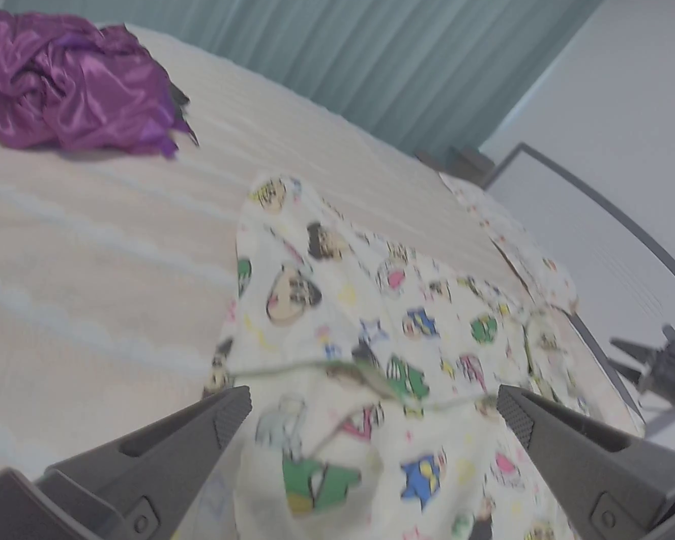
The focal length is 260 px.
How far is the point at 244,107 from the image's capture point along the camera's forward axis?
521 millimetres

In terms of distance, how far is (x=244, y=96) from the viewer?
1.907ft

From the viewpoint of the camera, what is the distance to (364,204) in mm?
453

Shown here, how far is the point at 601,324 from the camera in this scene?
0.682 meters

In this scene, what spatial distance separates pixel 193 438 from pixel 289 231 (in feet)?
0.772

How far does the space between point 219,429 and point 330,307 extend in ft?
0.409

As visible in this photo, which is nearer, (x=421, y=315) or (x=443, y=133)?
(x=421, y=315)

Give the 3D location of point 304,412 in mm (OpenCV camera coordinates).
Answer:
(-22, 88, 154)

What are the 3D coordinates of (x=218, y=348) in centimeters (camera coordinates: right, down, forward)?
(-7.6, 4.9, 15.8)

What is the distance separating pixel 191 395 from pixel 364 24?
1.533 m

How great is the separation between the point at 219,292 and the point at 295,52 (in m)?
1.377

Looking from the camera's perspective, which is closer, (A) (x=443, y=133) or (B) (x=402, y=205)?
(B) (x=402, y=205)

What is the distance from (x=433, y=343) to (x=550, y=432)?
22.1cm

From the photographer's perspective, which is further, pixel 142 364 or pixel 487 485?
pixel 487 485

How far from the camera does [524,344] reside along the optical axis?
0.353 m

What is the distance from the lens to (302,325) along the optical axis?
0.171 meters

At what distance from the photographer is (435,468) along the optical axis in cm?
16.0

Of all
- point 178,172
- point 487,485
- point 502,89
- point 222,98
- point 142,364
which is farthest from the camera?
point 502,89

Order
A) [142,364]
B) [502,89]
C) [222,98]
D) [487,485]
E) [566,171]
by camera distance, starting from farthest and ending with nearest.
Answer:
[502,89] → [566,171] → [222,98] → [487,485] → [142,364]

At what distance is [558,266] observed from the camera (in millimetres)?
706

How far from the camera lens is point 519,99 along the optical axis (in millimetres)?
1286

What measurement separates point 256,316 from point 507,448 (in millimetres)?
269

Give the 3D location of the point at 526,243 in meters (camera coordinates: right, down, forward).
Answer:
(0.617, -0.084, 0.725)
